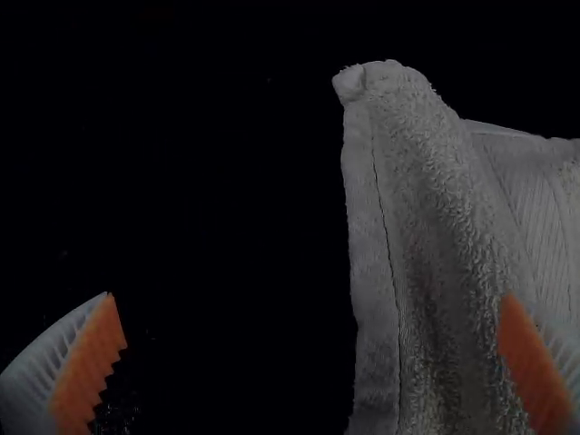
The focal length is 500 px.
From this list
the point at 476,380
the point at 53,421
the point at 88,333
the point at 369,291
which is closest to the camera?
the point at 53,421

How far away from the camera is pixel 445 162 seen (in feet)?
0.482

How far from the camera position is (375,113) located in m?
0.162

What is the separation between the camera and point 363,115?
6.50 inches

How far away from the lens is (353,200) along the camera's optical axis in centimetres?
15.8

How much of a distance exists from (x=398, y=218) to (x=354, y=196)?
0.016 meters

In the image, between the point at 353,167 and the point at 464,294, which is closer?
the point at 464,294

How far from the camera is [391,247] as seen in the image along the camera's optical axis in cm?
15.1

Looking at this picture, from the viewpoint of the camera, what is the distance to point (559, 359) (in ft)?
0.287

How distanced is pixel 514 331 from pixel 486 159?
6.7 cm

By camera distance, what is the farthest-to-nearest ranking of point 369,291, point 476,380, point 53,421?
point 369,291 > point 476,380 > point 53,421

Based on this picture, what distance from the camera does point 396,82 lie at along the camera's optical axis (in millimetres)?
159

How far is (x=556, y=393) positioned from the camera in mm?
82

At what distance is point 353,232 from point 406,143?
0.033m

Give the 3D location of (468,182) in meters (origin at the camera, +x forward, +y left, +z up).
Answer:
(0.143, -0.054, 0.011)

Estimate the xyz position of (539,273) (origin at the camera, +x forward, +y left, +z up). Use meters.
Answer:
(0.136, -0.076, -0.017)

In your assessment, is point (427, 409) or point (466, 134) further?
point (466, 134)

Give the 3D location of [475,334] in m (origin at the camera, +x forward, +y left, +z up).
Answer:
(0.131, -0.052, -0.033)

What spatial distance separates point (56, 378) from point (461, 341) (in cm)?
10.9

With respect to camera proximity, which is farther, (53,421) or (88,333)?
(88,333)

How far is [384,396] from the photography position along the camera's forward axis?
0.134m

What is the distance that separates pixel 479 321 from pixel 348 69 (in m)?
0.095

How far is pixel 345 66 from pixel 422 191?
0.204 ft
